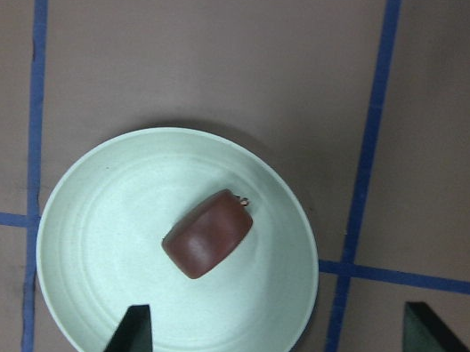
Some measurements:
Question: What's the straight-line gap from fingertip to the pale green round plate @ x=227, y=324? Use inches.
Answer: 6.4

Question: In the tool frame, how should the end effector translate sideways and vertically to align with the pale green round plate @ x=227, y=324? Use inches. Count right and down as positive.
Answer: (-0.9, 3.0)

